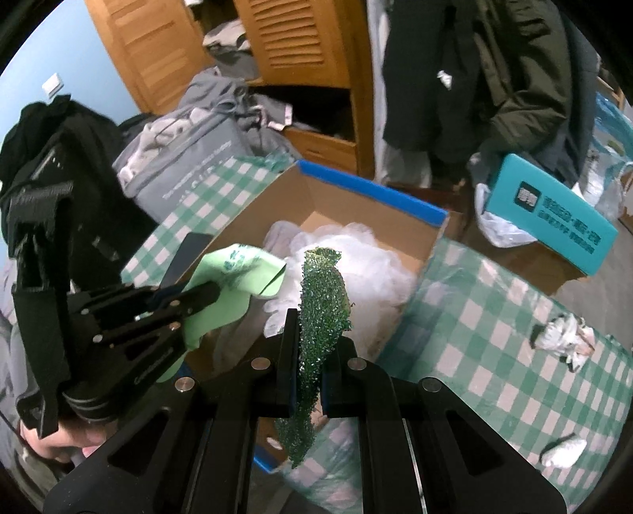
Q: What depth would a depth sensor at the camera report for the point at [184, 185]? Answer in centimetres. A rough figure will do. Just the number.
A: 54
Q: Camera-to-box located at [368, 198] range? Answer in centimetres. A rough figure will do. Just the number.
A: 30
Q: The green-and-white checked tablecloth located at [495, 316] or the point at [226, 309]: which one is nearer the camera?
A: point at [226, 309]
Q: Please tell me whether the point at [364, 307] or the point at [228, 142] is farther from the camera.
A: point at [228, 142]
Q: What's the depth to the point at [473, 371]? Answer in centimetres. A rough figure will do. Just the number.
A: 23
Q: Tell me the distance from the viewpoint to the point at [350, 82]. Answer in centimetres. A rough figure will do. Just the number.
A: 55
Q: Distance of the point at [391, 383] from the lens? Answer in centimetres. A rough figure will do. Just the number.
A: 7
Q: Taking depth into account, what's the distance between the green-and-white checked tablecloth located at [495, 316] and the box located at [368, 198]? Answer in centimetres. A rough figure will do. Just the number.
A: 24
